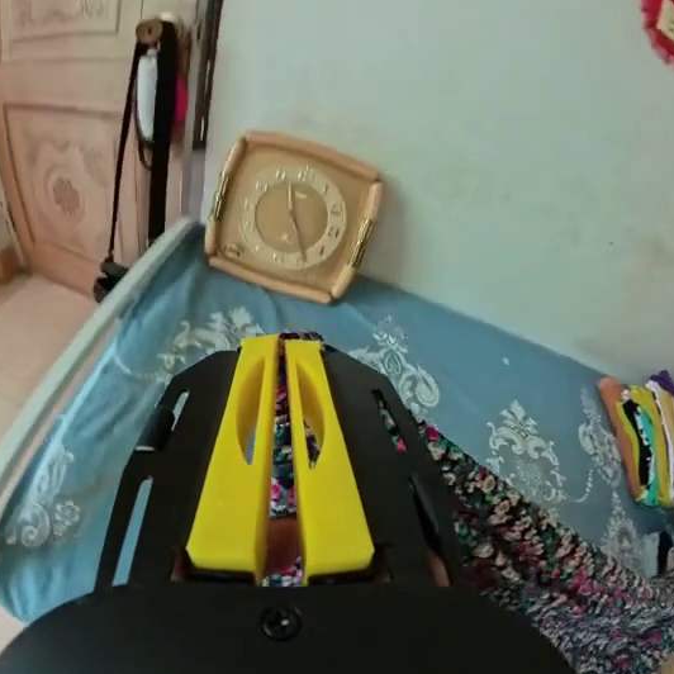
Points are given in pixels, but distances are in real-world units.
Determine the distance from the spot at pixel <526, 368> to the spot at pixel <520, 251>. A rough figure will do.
37cm
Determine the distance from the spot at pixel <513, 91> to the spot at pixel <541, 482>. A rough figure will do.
95cm
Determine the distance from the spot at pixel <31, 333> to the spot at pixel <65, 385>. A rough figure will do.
115cm
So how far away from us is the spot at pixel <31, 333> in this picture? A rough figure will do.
119cm
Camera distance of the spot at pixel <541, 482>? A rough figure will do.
80cm
